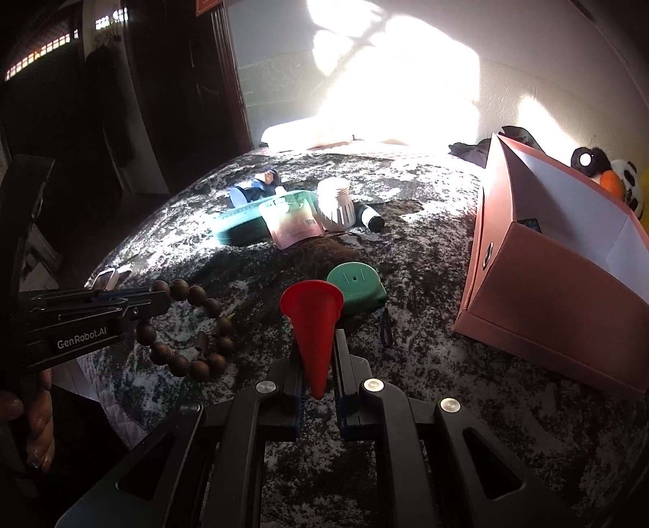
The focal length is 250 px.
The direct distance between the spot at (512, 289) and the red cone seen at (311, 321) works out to 15.8 cm.
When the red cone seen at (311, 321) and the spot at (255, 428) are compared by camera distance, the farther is the red cone seen at (311, 321).
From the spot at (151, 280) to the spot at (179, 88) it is 161.5 cm.
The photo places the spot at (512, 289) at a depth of 14.8 cm.
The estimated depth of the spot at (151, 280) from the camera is 31.0 cm.
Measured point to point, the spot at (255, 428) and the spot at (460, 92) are 78.9 cm apart.
